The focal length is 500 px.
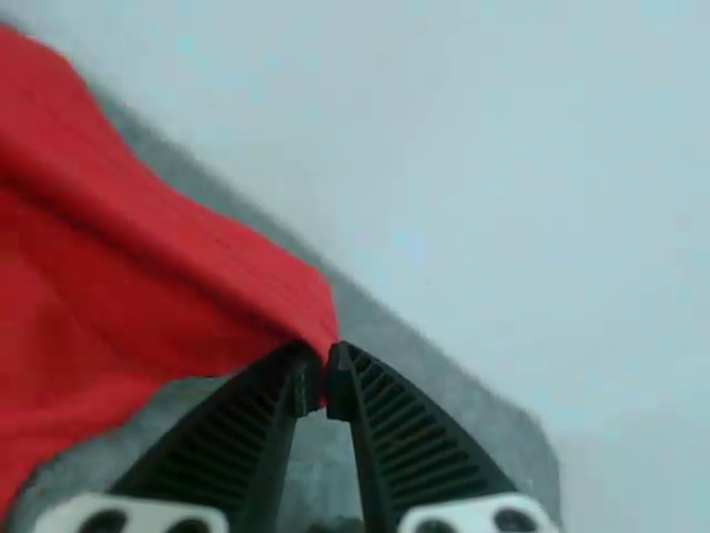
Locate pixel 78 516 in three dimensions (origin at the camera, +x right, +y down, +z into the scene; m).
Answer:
(-0.040, 0.034, 0.069)

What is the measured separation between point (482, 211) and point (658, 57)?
14.7 cm

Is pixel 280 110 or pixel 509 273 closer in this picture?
pixel 280 110

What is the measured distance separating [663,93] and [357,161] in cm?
20.2

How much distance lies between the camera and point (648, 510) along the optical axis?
0.471 meters

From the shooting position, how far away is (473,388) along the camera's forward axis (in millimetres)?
517

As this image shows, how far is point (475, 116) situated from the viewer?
335mm

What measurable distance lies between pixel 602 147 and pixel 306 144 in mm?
205

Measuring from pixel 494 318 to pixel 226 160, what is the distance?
0.275 metres

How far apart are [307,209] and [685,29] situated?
273mm

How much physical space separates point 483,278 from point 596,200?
0.111 m

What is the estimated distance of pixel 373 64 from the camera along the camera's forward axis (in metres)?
0.317

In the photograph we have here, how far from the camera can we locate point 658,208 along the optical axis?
0.372m

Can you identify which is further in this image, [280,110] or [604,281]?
[604,281]

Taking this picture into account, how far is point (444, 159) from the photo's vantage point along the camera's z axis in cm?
35.9

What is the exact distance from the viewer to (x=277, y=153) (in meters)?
0.368

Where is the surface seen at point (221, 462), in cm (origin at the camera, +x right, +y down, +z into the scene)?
(-2.6, 3.5, 8.9)

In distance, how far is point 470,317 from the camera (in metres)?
0.471

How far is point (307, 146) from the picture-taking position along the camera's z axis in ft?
1.184

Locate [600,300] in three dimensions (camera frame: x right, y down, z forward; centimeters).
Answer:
(20.7, 2.9, 44.3)
